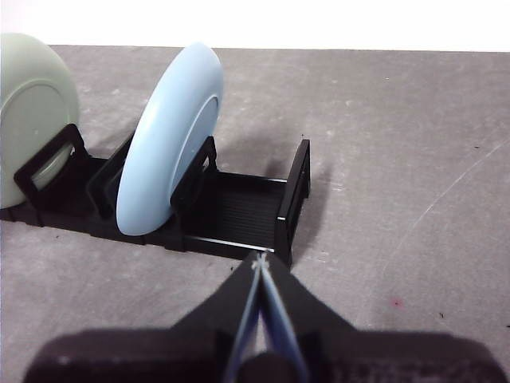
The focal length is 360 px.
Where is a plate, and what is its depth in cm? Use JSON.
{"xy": [179, 116], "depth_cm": 27.8}
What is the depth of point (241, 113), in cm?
57.8
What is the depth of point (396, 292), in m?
0.332
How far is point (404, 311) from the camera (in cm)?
31.8
